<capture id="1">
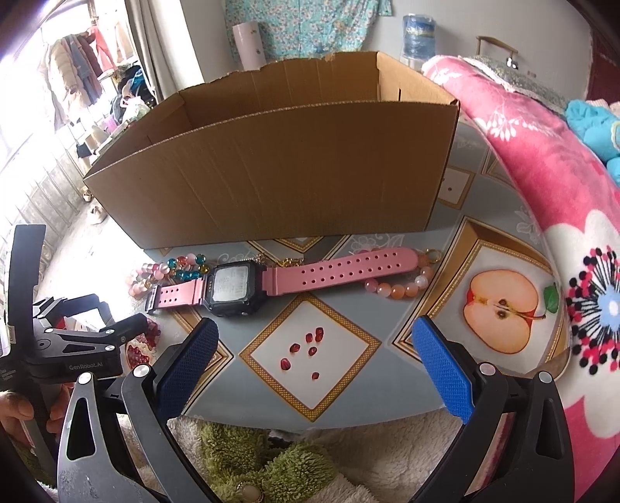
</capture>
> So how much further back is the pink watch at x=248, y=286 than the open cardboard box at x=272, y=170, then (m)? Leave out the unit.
0.023
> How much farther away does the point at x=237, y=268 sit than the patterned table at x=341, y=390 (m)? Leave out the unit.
0.045
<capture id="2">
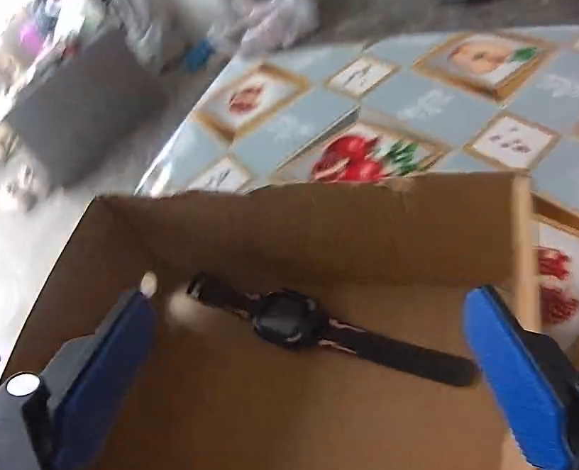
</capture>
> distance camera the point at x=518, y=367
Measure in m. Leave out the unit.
0.082
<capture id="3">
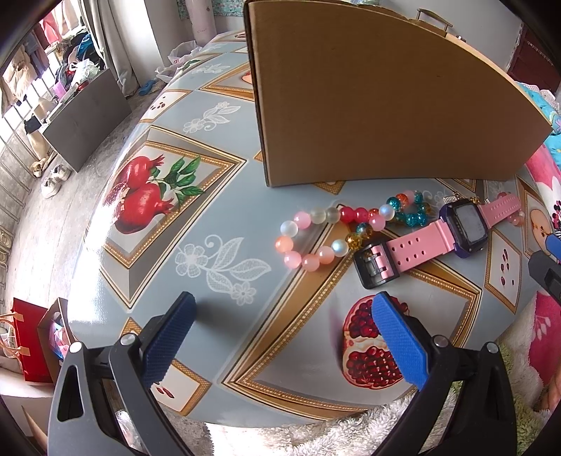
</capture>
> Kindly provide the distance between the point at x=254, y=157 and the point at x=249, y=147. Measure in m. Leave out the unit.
0.012
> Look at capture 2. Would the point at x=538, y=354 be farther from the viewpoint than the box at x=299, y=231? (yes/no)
no
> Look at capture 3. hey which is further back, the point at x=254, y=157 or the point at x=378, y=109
point at x=254, y=157
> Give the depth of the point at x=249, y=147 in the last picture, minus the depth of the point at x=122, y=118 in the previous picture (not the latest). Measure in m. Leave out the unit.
-1.378
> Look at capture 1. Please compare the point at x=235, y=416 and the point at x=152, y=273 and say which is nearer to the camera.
point at x=235, y=416
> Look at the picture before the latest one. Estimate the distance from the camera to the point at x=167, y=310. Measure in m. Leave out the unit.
0.352
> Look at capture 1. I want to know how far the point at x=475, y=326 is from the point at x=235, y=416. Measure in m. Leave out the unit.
0.172
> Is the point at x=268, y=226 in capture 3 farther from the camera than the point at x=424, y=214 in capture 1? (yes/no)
no
